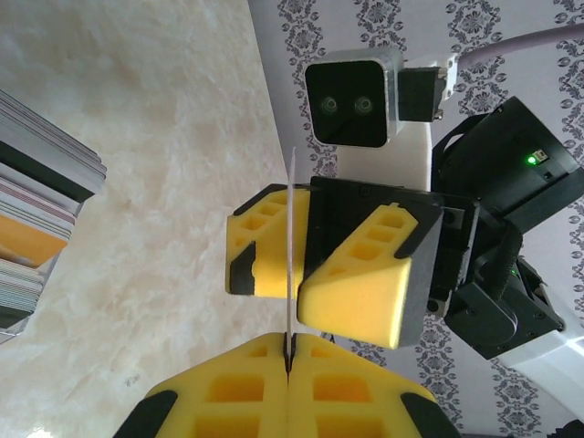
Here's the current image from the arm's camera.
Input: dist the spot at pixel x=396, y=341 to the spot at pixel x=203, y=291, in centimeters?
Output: 32.0 cm
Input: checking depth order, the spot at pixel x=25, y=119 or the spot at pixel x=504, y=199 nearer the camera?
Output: The spot at pixel x=25, y=119
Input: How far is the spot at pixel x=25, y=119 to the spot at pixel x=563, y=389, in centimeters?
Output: 39.2 cm
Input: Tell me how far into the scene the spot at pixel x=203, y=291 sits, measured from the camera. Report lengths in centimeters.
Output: 41.1 cm
